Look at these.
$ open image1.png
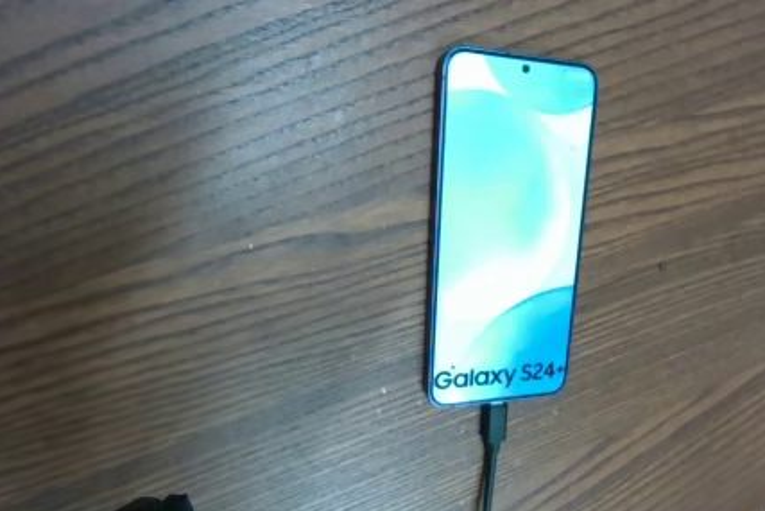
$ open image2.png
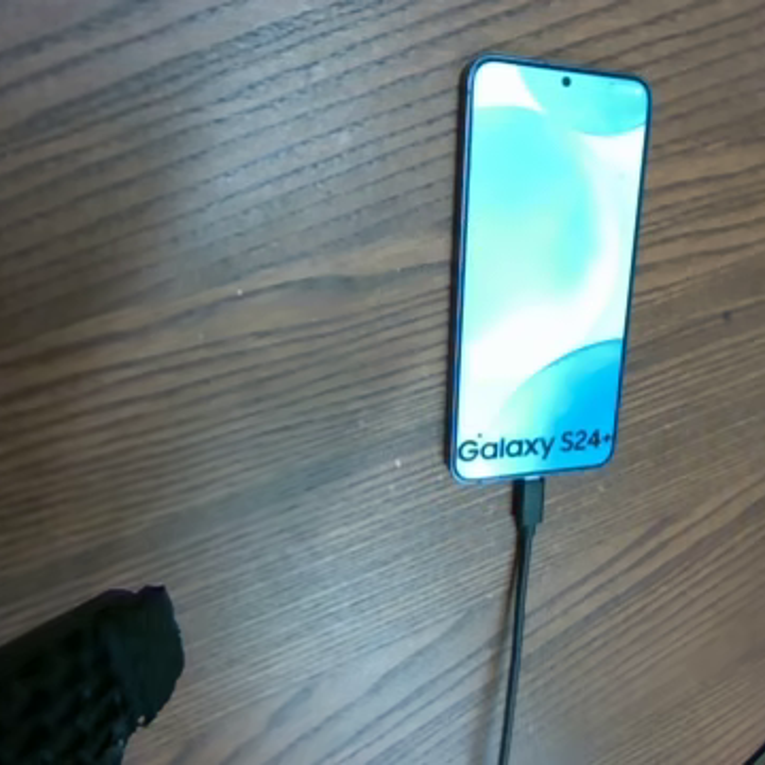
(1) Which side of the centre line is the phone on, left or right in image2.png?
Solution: right
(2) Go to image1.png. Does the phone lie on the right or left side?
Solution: right
